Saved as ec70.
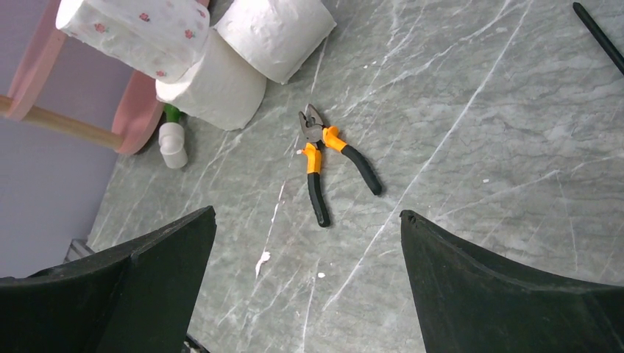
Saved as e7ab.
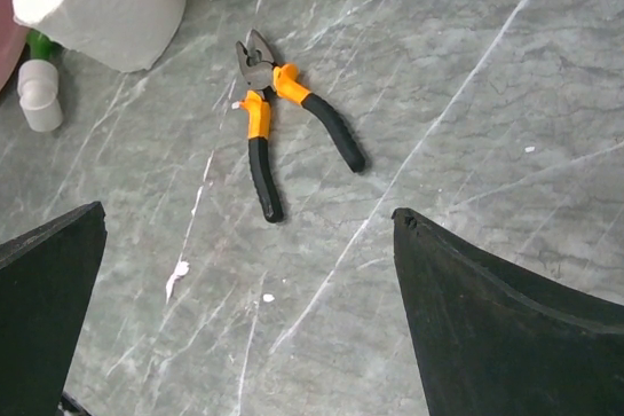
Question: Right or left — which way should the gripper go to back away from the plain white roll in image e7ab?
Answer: right

